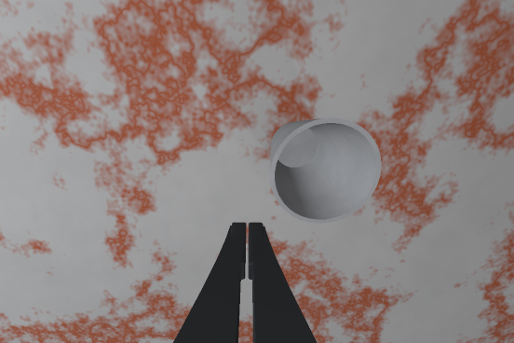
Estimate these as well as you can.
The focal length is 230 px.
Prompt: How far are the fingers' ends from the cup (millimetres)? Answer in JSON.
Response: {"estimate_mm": 127}

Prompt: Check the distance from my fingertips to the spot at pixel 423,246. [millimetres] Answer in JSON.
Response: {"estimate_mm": 277}

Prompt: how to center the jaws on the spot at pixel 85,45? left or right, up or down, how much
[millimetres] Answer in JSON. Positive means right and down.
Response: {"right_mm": -149, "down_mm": -107}

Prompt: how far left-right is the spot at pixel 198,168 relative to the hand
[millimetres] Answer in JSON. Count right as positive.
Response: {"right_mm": -53}

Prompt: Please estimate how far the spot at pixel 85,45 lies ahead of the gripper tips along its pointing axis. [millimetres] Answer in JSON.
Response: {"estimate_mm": 135}

